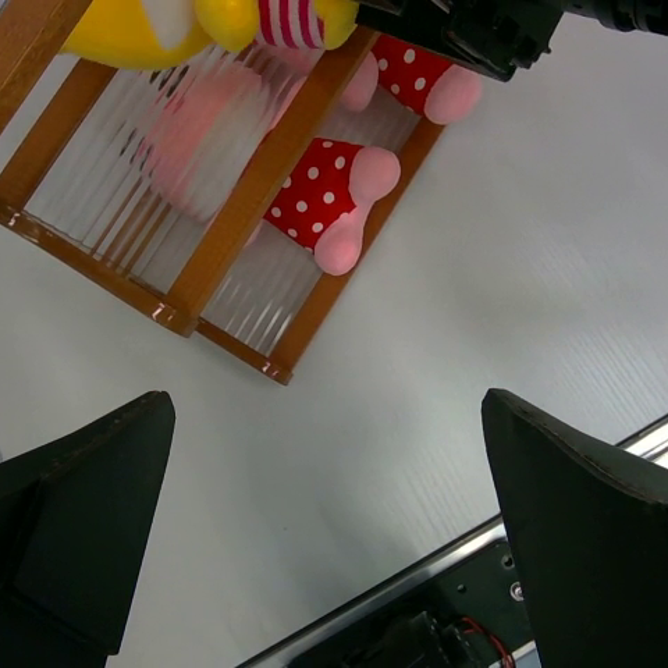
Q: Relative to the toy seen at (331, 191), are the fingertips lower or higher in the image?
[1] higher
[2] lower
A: 2
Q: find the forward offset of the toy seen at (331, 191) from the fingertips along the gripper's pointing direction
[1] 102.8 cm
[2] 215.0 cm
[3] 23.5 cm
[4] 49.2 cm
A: 3
